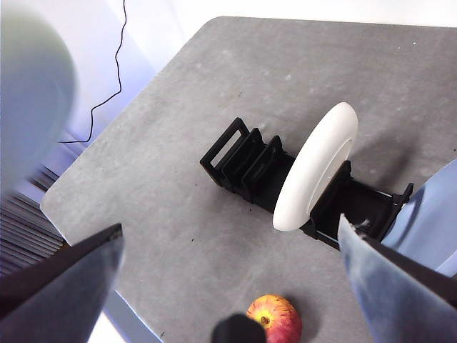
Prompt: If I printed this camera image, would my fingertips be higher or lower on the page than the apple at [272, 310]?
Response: higher

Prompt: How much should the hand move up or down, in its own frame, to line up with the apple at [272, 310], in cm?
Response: 24.3 down

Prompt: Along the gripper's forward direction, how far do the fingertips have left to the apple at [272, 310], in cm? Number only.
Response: 20.4

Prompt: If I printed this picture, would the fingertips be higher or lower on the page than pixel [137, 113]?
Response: lower

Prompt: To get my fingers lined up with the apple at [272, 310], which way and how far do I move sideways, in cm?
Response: 4.9 right

